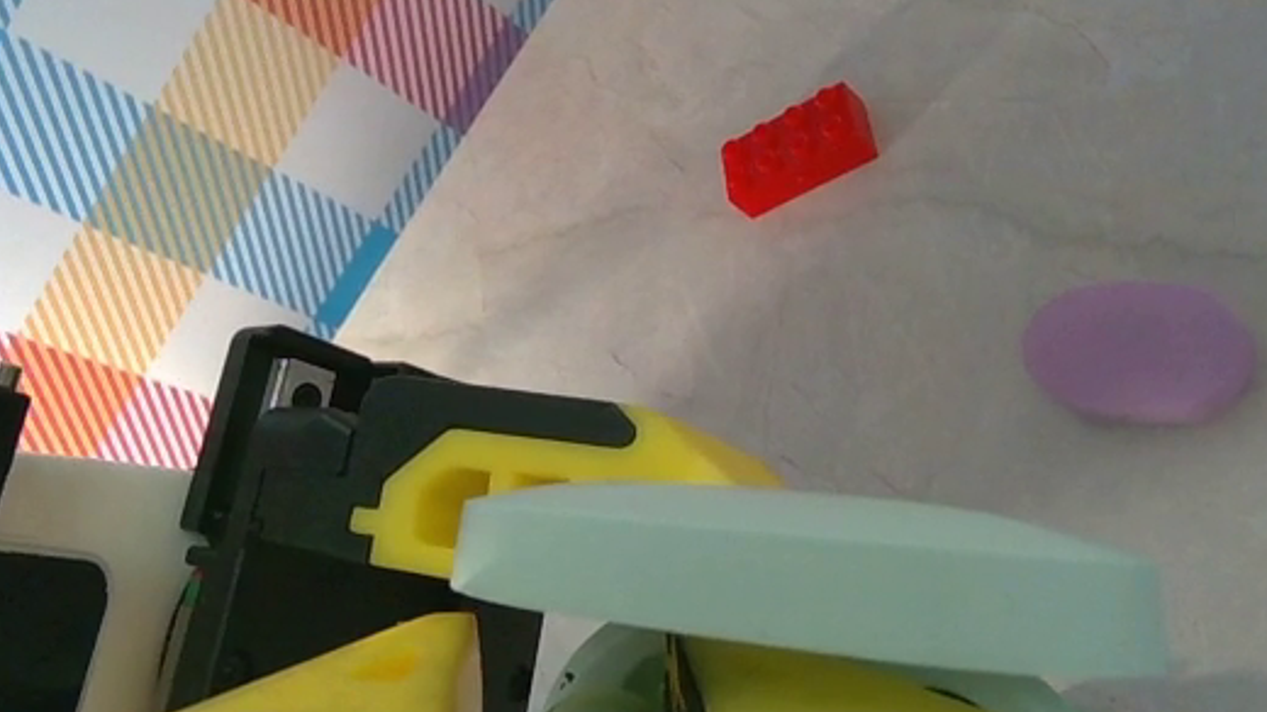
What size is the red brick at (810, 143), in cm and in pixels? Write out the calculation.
Actual span ≈ 6.7 cm
Edge pixels: (724, 187), (868, 115)
Span in pixels = sqrt((868 - 724)^2 + (187 - 115)^2) = 161 px
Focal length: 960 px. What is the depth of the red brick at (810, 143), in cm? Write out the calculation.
Distance = focal length * actual span / span in pixels = 960 * 6.7 / 161 = 40.0 cm
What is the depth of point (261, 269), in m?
0.67
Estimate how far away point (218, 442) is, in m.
0.15
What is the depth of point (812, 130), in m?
0.41
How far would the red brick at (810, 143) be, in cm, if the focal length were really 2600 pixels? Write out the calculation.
Distance = focal length * actual span / span in pixels = 2600 * 6.7 / 161 = 108.2 cm
